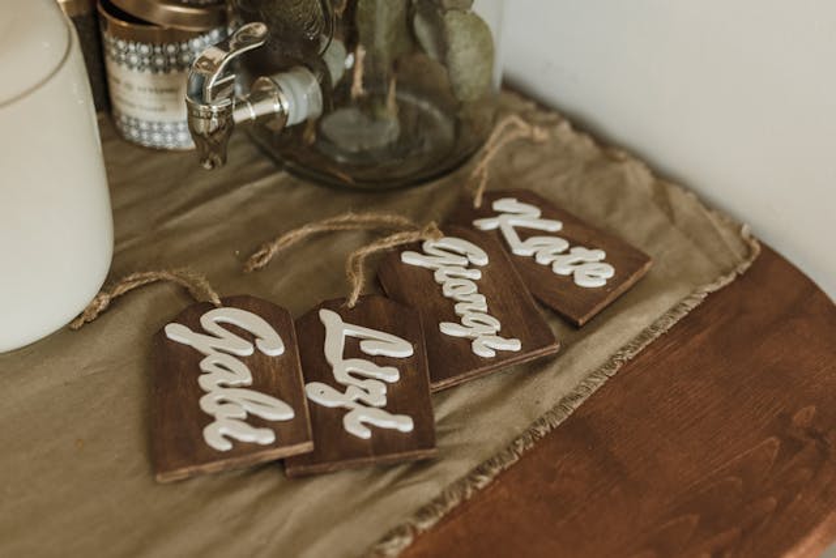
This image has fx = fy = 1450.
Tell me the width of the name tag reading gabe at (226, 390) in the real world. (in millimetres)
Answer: 67 millimetres
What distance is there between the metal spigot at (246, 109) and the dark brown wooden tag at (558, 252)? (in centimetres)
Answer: 15.9 centimetres
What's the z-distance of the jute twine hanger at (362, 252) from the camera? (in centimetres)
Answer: 65.7 centimetres
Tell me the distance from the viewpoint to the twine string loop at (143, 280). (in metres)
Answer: 0.651 metres
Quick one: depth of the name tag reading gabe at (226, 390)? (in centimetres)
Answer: 59.3 centimetres
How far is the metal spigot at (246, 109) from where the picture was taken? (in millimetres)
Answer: 662 millimetres
